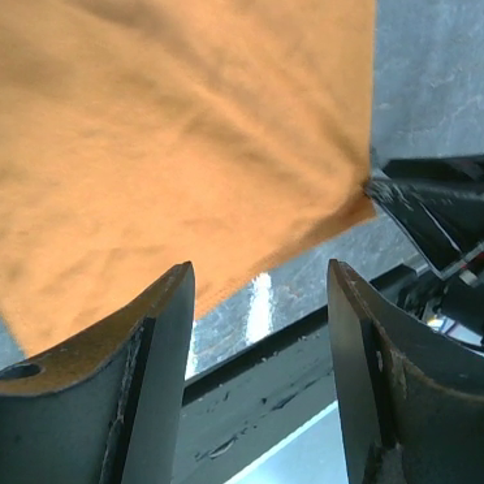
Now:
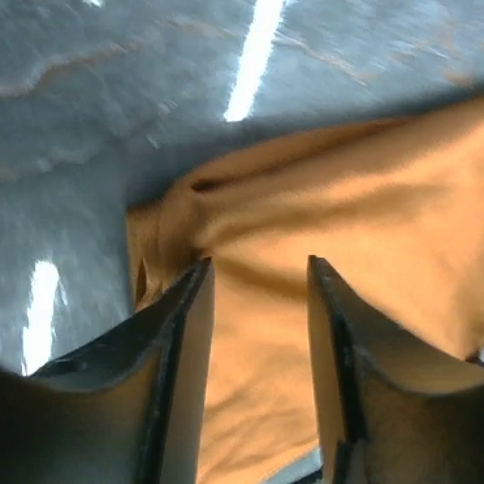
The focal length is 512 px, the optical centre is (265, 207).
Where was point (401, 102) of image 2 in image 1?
out of view
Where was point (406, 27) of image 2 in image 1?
out of view
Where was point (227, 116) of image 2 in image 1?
out of view
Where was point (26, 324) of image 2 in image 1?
out of view
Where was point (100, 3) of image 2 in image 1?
out of view
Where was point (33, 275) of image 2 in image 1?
out of view
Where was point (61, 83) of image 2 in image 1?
out of view
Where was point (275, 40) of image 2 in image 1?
out of view
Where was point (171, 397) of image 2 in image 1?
on the gripper
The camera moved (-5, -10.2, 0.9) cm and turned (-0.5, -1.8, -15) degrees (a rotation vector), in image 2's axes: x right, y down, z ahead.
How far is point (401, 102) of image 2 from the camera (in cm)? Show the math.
In image 1: out of view, so can't triangulate
Depth ≈ 18.1 cm
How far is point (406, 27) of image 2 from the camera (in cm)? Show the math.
In image 1: out of view, so can't triangulate
Depth ≈ 16.1 cm
